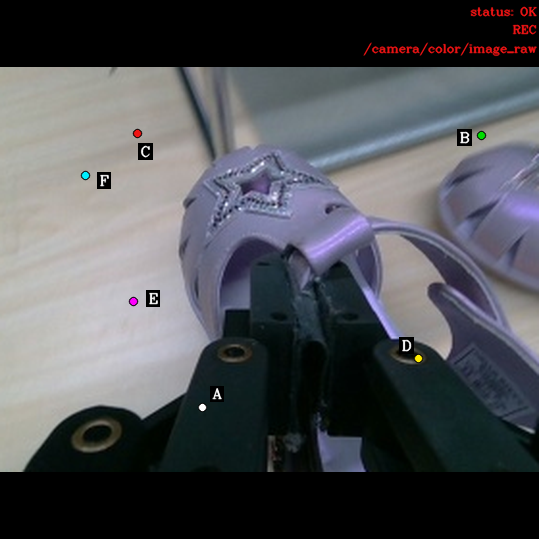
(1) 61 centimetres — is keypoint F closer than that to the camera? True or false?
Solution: True
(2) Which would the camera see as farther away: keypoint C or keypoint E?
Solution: Keypoint C
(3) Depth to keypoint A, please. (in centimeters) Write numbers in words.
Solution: Six centimetres
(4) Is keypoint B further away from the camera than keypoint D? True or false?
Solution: True
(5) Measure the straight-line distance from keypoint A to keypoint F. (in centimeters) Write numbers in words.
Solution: Twenty-four centimetres
